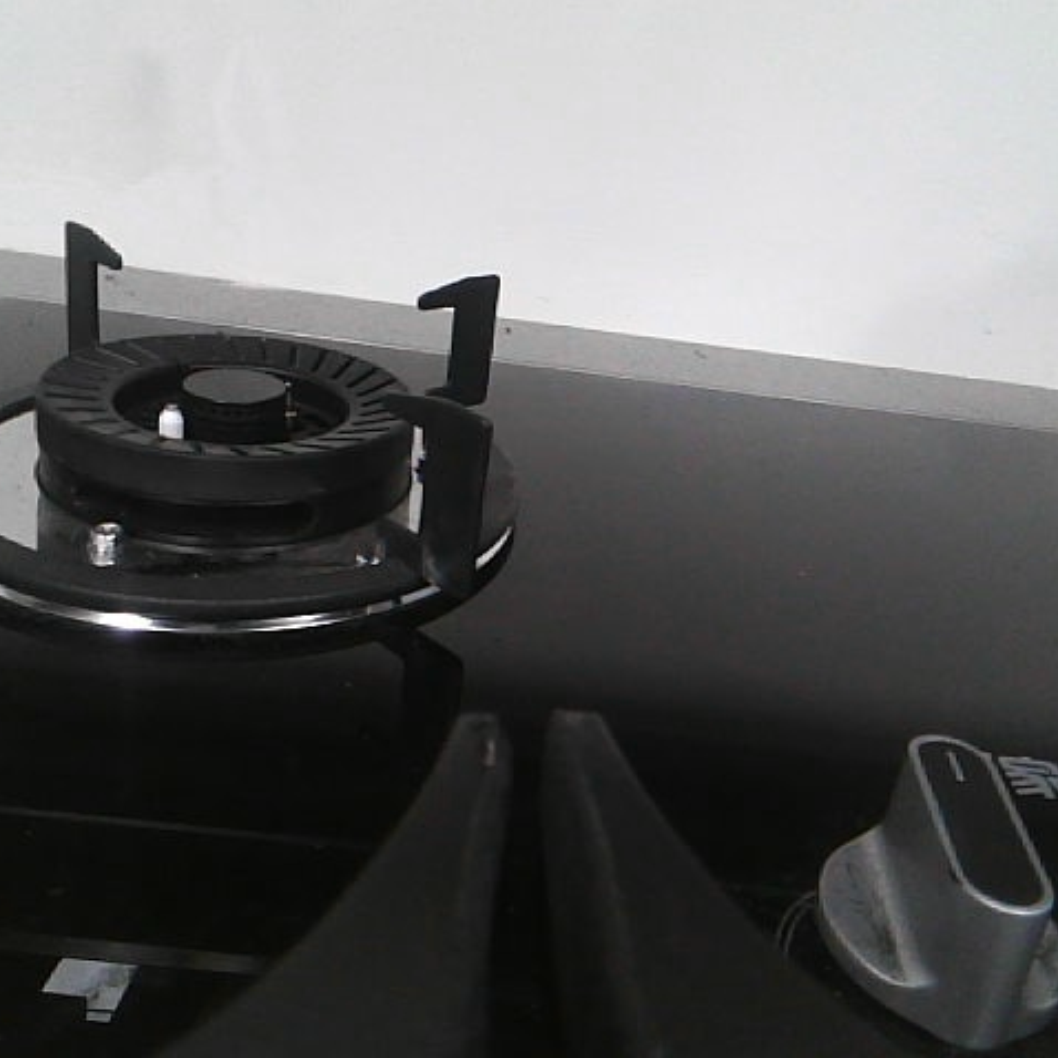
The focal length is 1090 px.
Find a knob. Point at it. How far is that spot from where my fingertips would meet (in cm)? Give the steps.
Where the fingertips would meet: at (529, 792), depth ≈ 11.6 cm
Knob: at (937, 901), depth ≈ 18.1 cm
Ahead = object depth − fingertip depth = 18.1 − 11.6 = 6.5 cm
Right of the fingertips ≈ 6.7 cm
Down from the fingertips ≈ 3.6 cm
Total distance = √(ahead² + right² + down²) = √(6.5² + 6.7² + 3.6²) = 10.0 cm
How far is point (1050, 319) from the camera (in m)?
0.589
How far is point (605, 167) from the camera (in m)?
0.554
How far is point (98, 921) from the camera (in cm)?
18.5
